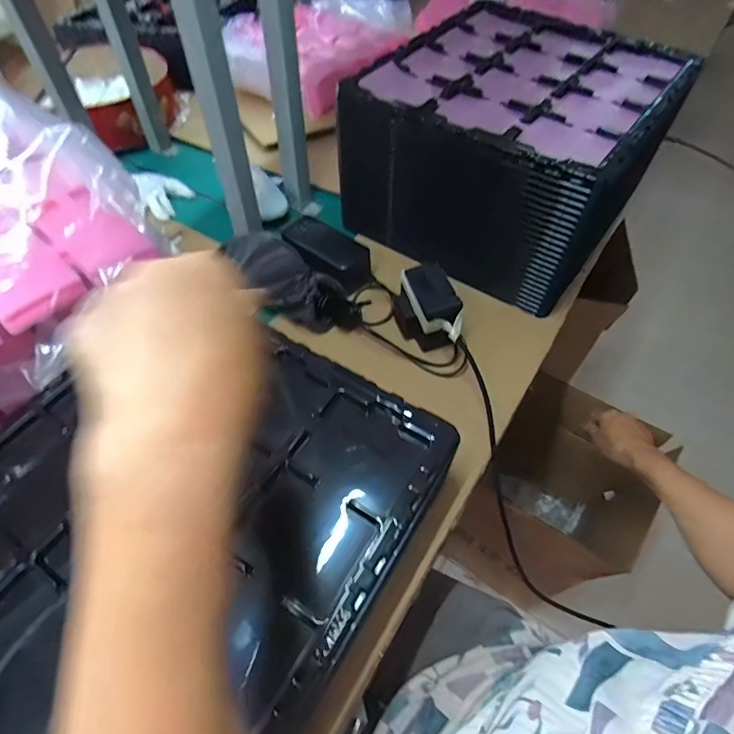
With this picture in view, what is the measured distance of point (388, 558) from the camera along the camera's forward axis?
324mm

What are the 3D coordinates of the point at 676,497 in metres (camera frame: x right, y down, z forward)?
(0.352, 0.149, 0.503)

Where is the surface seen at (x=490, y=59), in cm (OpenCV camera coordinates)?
(16.2, -40.2, 59.7)

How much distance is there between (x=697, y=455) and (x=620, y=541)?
0.948 metres

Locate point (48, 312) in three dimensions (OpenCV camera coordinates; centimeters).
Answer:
(-28.1, -4.7, 38.6)

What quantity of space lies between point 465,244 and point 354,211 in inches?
7.42

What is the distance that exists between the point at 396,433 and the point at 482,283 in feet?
0.920

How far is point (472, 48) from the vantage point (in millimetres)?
609

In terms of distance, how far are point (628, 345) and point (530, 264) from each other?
1.033m

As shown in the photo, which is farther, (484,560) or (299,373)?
(484,560)

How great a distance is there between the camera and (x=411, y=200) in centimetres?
55.4

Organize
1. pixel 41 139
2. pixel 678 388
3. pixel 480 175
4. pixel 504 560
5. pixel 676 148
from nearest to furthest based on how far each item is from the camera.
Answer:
pixel 41 139, pixel 480 175, pixel 504 560, pixel 678 388, pixel 676 148

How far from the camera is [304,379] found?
414 millimetres

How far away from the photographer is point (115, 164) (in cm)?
42.5

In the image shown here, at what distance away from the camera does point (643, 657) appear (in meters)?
0.268

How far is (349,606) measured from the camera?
0.299m

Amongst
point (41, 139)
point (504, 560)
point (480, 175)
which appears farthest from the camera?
point (504, 560)

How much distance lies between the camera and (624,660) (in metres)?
0.265

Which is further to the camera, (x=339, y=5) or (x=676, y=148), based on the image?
(x=676, y=148)

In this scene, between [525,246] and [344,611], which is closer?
[344,611]

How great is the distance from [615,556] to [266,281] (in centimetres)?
63.1

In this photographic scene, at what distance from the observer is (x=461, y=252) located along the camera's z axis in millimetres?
566

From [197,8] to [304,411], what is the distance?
389mm
